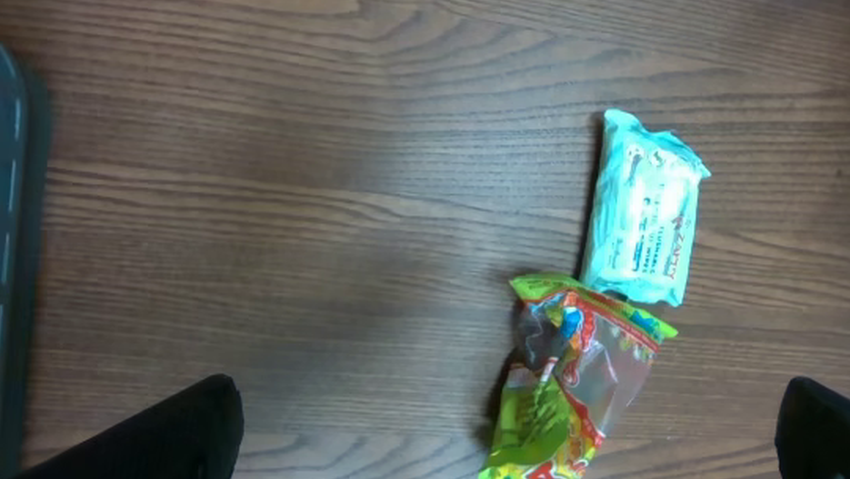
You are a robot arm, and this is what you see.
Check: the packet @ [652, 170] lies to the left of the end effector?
no
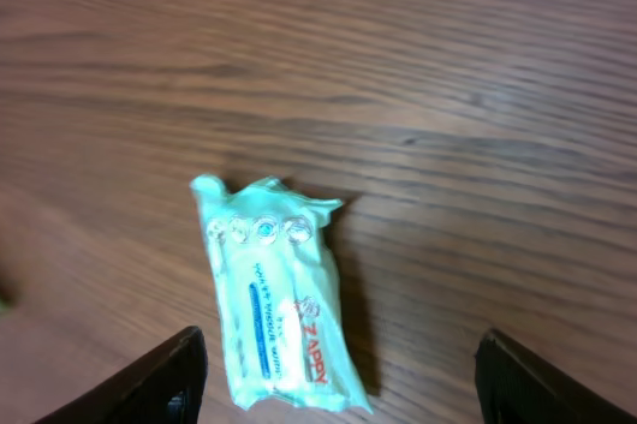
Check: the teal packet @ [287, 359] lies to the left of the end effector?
yes
